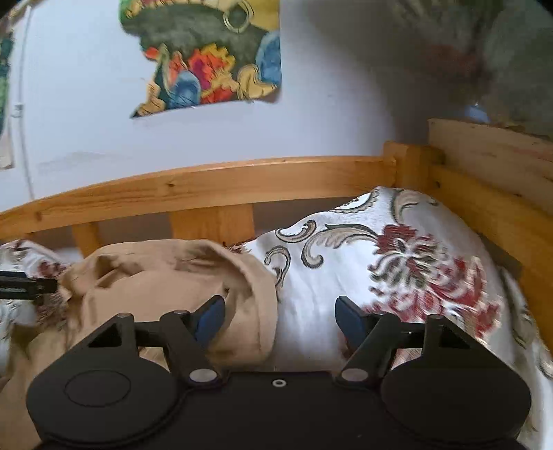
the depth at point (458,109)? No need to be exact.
It's about 33 centimeters away.

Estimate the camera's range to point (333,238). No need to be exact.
It's 24 centimeters away.

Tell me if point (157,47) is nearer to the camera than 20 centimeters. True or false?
false

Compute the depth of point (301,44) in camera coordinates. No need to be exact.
Estimated at 30 centimeters.

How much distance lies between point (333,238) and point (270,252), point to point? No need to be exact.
Somewhere around 7 centimeters.

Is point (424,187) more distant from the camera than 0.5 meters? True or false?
false

